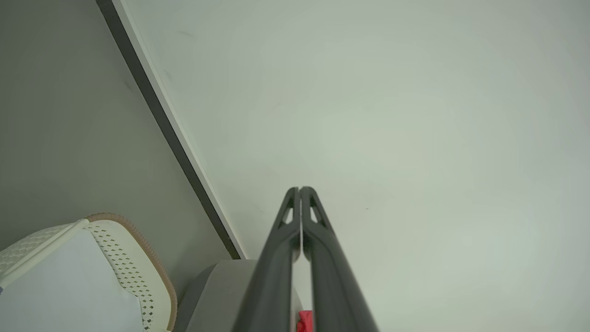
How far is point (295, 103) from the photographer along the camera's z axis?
61.2cm

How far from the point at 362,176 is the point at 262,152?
326mm

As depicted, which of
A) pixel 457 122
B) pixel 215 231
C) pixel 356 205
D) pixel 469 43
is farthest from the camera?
pixel 215 231

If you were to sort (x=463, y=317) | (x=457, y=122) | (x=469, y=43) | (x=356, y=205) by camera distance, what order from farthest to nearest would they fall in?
(x=463, y=317) > (x=356, y=205) > (x=457, y=122) > (x=469, y=43)

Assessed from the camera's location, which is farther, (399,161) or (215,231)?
(215,231)

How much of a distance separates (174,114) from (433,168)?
2.598 feet

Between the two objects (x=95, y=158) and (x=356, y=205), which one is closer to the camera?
(x=95, y=158)

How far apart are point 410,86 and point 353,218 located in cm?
46.6

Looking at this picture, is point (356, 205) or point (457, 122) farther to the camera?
point (356, 205)

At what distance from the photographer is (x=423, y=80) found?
55.5 centimetres

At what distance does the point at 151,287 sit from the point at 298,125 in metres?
0.523

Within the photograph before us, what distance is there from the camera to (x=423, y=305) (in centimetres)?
110.3

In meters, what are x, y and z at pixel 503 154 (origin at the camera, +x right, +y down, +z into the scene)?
(0.603, -0.059, 0.635)

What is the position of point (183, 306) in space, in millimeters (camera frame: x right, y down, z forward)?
(-315, 371, 620)

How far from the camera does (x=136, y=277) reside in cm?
45.1

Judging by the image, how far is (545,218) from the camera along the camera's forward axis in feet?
2.422

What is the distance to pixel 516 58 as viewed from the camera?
0.503 metres

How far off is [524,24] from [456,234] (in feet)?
2.173

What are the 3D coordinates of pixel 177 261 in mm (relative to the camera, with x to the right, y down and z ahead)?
(-367, 267, 689)

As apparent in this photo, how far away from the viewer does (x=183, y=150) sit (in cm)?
71.5

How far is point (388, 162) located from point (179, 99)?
0.637 m

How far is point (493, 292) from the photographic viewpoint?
3.274 ft

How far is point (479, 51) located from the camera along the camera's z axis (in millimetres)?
507
